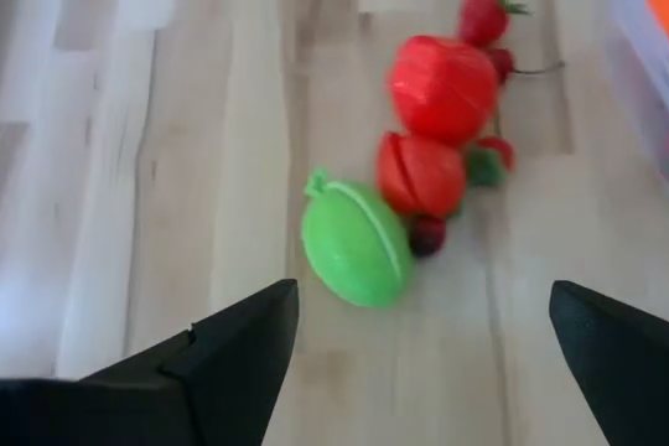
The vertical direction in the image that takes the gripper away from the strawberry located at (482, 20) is down.
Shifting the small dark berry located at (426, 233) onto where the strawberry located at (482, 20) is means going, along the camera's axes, 3.6 cm to the right, 12.8 cm up and 2.7 cm forward.
